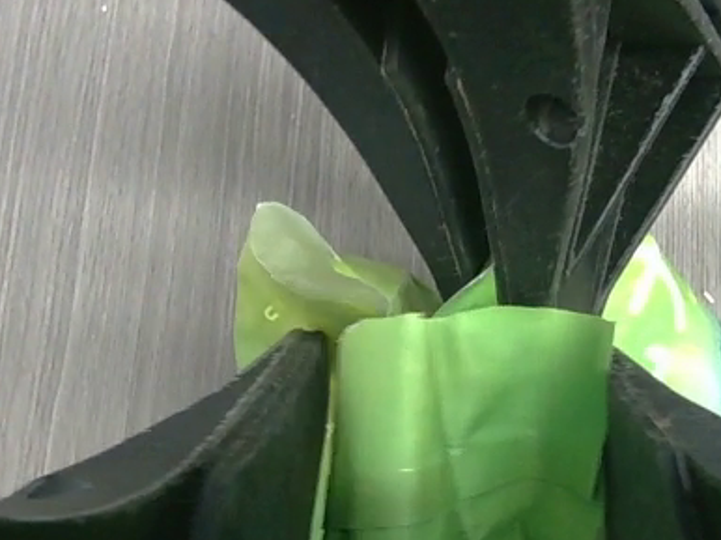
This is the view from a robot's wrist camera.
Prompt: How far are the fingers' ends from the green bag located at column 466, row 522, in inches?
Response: 1.4 in

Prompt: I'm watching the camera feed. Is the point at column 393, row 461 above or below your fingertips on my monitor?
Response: below

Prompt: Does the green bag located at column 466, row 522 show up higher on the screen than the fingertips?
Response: no

